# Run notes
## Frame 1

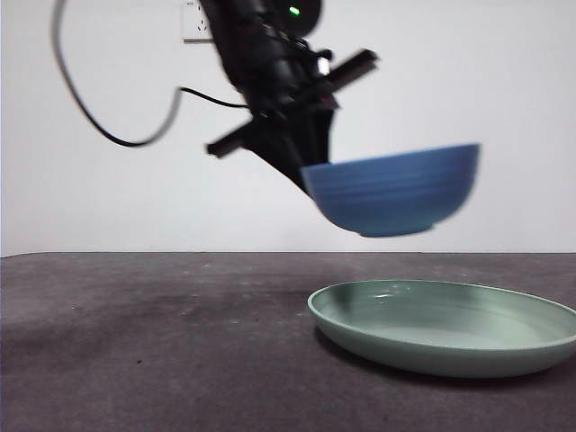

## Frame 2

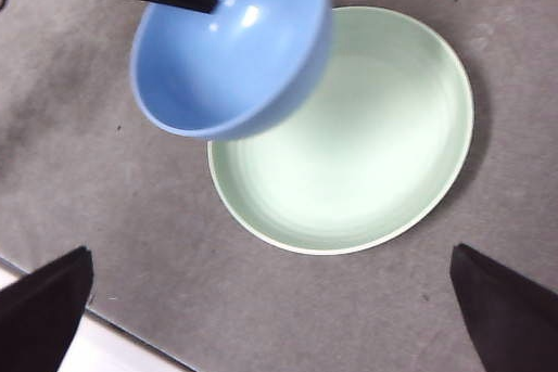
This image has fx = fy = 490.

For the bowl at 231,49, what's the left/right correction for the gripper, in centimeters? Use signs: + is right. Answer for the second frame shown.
-2.8
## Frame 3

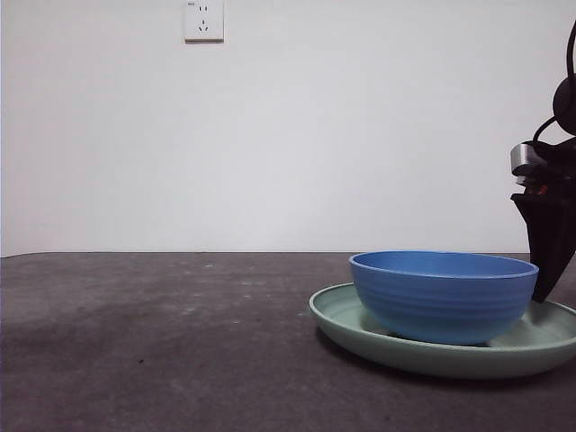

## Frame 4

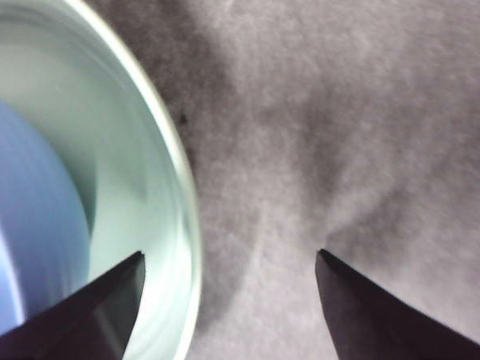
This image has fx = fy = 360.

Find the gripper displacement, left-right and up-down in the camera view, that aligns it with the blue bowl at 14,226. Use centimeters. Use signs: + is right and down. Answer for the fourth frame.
(-5.5, -2.8)
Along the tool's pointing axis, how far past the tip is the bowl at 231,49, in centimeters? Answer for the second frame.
24.0
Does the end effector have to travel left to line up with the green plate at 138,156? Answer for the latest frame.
Yes
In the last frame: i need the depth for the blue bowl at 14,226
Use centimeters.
9.1
